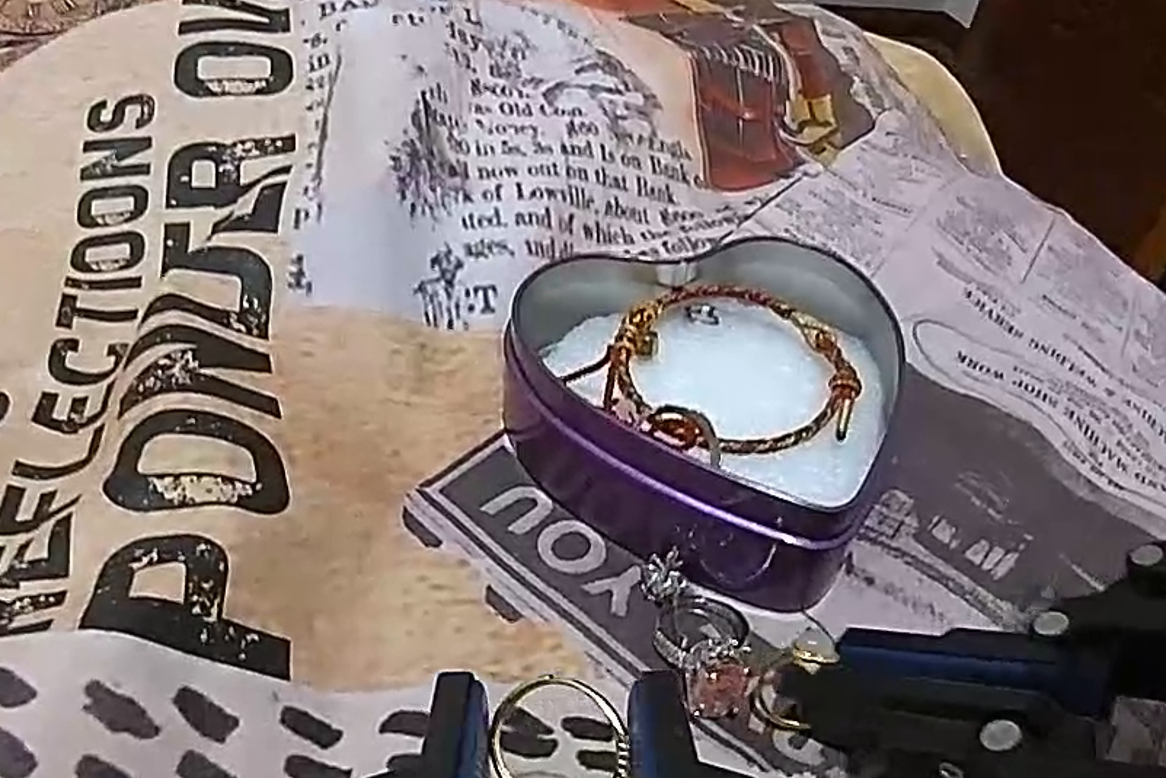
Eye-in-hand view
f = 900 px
**Question:** For the purple heart-shaped tin at <679, 493>, is its width over 5.5 centimetres?
**Answer:** yep

**Question:** How far is the blanket at <96, 356> from me, looking through this camera, in centimeters? Roughly is fine. Leave out the unit.
**Answer:** 21

**Question:** How far into the scene is the purple heart-shaped tin at <679, 493>, counting from the camera, in centimeters? Roughly is fine. Leave out the unit.
**Answer:** 19

